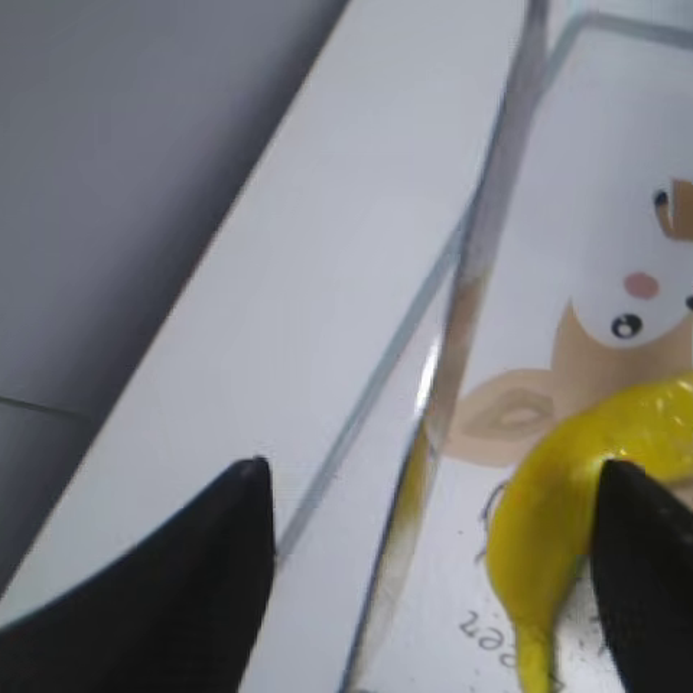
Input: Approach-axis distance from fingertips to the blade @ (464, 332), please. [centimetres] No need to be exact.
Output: 18 cm
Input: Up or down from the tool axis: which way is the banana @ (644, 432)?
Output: Down
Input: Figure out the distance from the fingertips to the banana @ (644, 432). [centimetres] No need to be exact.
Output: 14 cm
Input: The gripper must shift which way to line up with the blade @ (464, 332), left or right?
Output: Right
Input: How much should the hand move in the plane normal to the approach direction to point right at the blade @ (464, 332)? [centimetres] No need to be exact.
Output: 2 cm to the right / 3 cm down
